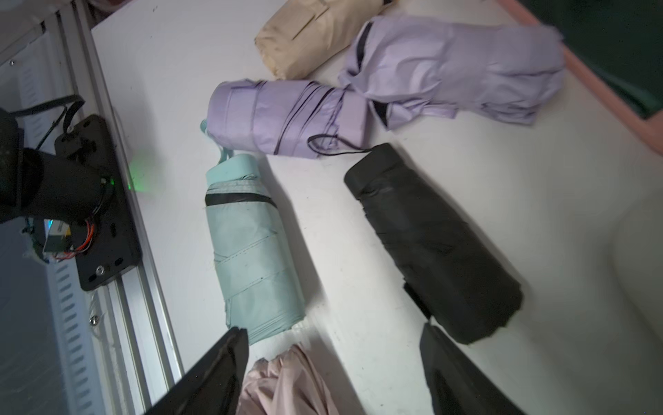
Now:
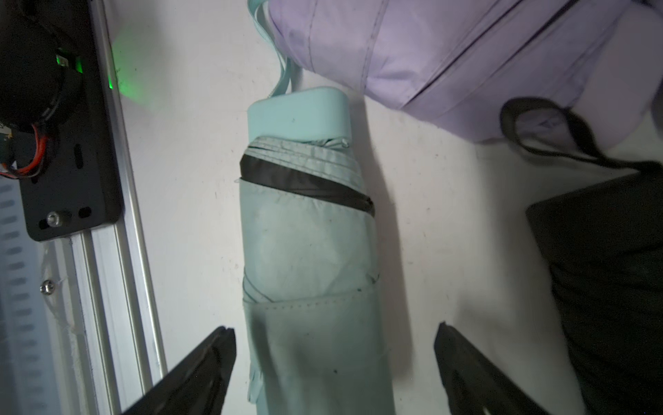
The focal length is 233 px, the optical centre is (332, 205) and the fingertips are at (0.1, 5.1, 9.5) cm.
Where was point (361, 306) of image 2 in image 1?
[269, 244]
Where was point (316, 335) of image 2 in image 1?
[250, 264]
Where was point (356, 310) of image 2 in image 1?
[267, 246]
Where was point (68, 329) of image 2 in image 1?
[108, 346]
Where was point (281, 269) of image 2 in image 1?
[230, 240]
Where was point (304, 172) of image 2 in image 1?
[234, 192]
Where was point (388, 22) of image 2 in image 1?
[255, 122]
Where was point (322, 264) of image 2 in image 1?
[247, 230]
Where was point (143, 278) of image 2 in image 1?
[158, 295]
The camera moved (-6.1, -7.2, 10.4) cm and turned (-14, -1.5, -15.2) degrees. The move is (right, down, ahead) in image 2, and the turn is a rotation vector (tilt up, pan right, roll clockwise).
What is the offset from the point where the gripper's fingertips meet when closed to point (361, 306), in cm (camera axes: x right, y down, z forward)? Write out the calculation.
Match in image 1: (269, 244)
Lens distortion: small
With the camera's turn undone = (269, 244) rotated by (14, 1.5, 15.2) degrees = (275, 170)
Shift in y = 170 - 306 = -136 px
Pixels from centre = 170 - 205 = -35 px
Depth = (focal length * move down - pixels from centre * move ahead) / shift = (233 * (-7.2) - (-35) * 10.4) / (-136) = (-1677.6 - (-364)) / (-136) = -1313.6 / (-136) = 9.7 cm
Right of the camera: about 1.2 cm
Down from the camera: about 3.9 cm
From the fingertips = (right, down, depth) - fingertips = (1.2, 3.9, 9.7) - (0.1, 5.1, 9.5) = (1.1, -1.2, 0.2) cm
Between the fingers? maybe
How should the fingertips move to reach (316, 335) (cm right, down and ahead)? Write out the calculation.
Match in image 1: (250, 264)
Lens distortion: small
With the camera's turn undone = (250, 264) rotated by (14, 1.5, 15.2) degrees = (253, 184)
Shift in y = 184 - 335 = -151 px
Pixels from centre = 184 - 205 = -21 px
Depth = (focal length * move down - pixels from centre * move ahead) / shift = (233 * (-7.2) - (-21) * 10.4) / (-151) = (-1677.6 - (-218.4)) / (-151) = -1459.2 / (-151) = 9.7 cm
Right of the camera: about -0.7 cm
Down from the camera: about 5.0 cm
From the fingertips = (right, down, depth) - fingertips = (-0.7, 5.0, 9.7) - (0.1, 5.1, 9.5) = (-0.8, -0.1, 0.2) cm
Between the fingers? yes
